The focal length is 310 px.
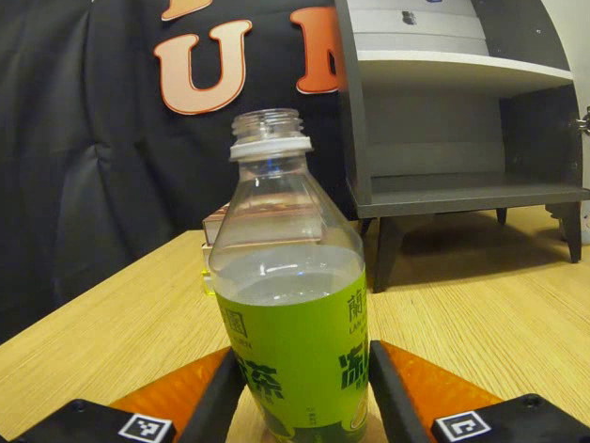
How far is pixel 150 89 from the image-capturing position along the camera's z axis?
75.7 centimetres

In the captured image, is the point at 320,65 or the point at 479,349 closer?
the point at 479,349

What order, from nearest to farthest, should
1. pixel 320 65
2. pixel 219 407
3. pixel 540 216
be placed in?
pixel 219 407 < pixel 540 216 < pixel 320 65

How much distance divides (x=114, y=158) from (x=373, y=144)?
764 millimetres

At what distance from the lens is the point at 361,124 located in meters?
0.300

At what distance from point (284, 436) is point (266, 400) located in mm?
38

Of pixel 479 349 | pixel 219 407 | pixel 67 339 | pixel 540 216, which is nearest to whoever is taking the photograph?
pixel 219 407

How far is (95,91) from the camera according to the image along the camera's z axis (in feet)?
2.348

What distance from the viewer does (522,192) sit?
309 millimetres

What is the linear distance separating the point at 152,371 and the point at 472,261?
0.460 m

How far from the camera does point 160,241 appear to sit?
90.6 centimetres

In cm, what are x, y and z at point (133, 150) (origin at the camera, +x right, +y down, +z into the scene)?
(-51.4, -24.9, 83.0)

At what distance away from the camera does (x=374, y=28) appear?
1.638 ft

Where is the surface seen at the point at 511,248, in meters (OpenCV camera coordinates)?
(0.371, 0.057, 0.416)

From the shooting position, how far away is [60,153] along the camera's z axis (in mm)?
646

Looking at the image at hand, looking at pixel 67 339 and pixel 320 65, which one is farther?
pixel 320 65

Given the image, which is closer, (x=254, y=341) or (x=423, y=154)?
(x=254, y=341)

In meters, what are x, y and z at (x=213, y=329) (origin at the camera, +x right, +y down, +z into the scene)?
(-0.097, 0.146, 0.327)

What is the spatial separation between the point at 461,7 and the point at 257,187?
2.514 feet

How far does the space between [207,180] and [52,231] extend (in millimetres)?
493

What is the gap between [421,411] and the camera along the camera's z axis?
74 millimetres

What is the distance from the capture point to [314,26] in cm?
64.1

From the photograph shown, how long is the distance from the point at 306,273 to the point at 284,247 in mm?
13
